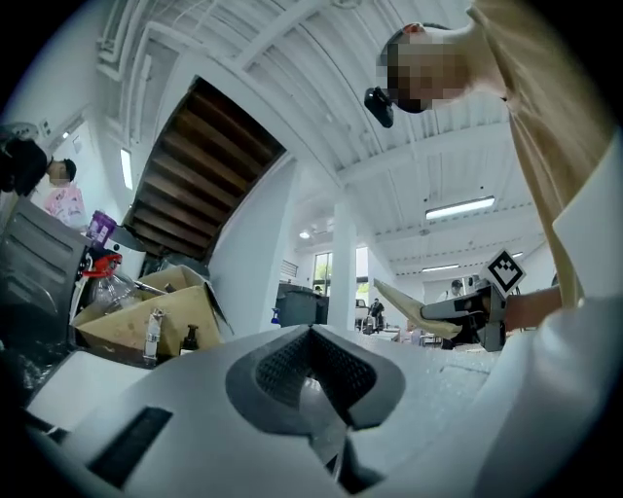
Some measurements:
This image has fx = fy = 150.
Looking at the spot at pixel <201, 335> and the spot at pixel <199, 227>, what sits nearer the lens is the spot at pixel <201, 335>.
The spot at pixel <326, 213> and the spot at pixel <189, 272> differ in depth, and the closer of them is the spot at pixel <189, 272>.
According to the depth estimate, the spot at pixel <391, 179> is 1.9 m from the camera.
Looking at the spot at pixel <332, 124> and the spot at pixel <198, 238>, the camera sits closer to the spot at pixel <332, 124>.
